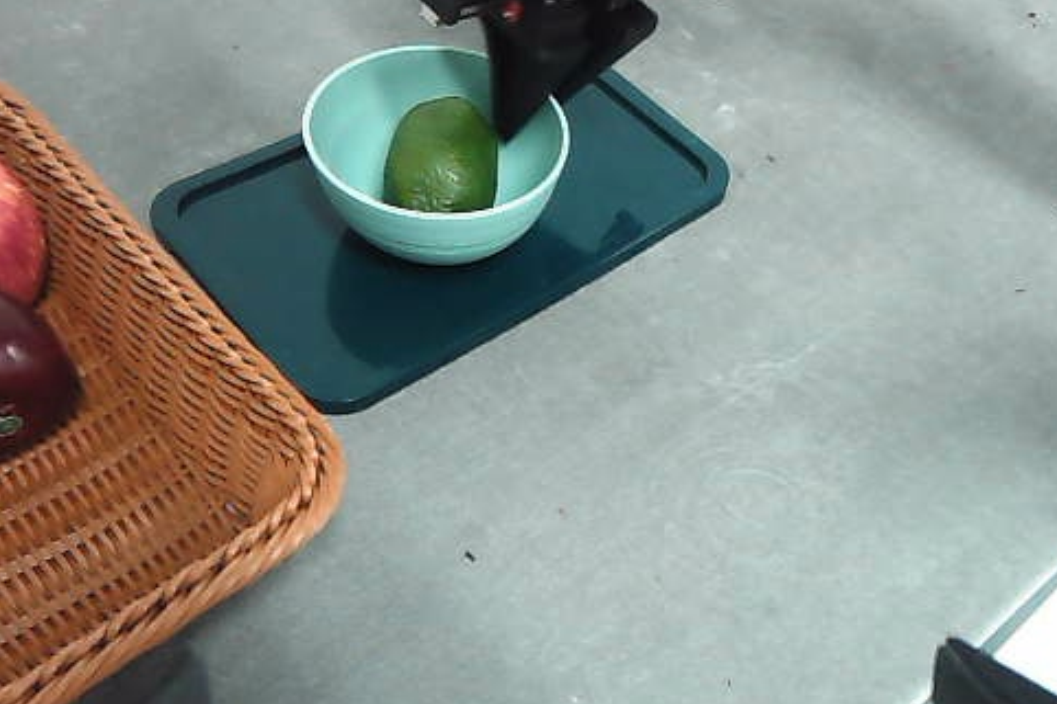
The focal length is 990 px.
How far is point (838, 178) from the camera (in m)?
0.555
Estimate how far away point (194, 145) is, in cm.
51.8
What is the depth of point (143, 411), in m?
0.409
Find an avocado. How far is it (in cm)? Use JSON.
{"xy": [444, 154], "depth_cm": 46.1}
